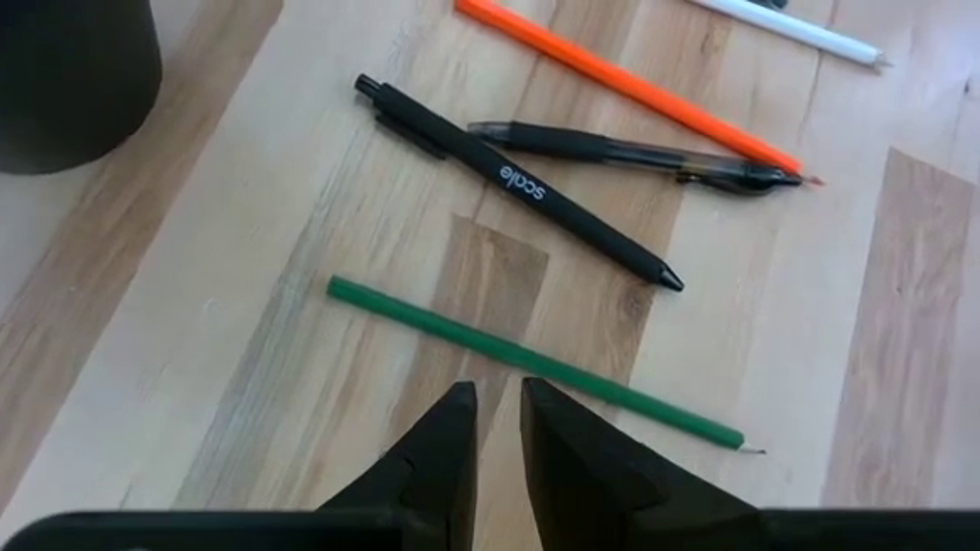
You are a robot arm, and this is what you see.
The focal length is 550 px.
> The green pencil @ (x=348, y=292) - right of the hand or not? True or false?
false
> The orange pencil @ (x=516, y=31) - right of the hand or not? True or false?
true
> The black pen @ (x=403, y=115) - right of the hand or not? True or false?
false
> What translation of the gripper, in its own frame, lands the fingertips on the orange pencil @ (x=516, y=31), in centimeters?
1.9 to the right / 8.6 up / 15.2 forward
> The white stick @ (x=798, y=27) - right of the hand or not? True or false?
true
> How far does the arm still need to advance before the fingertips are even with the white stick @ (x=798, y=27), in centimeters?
18.0
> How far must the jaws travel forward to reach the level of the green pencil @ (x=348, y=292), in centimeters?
8.5
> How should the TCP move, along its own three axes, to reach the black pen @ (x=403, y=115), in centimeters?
2.6 to the left / 5.4 up / 11.9 forward
